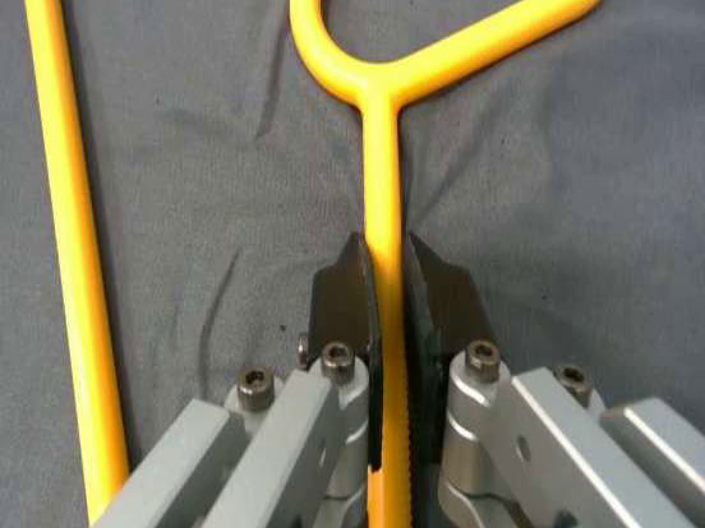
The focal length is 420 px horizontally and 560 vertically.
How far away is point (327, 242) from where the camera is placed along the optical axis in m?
0.14

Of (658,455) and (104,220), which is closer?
(658,455)

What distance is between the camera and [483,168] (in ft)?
0.49

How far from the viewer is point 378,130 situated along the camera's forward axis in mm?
142

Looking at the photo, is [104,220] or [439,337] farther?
[104,220]

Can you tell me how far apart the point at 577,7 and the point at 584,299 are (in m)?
0.08

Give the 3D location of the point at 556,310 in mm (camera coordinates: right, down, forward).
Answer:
(70, 12, 143)

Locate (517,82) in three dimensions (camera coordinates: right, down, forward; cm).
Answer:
(6.0, -5.0, 15.2)

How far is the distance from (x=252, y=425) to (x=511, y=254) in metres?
0.10

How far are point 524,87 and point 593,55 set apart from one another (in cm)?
3.0

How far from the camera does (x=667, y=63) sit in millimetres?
155

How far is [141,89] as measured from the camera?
0.15m

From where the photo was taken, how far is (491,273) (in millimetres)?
145

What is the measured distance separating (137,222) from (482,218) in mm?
122

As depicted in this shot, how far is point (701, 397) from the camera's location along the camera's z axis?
139 mm

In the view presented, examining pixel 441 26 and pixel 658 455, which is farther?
pixel 441 26

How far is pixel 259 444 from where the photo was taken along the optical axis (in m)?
0.07
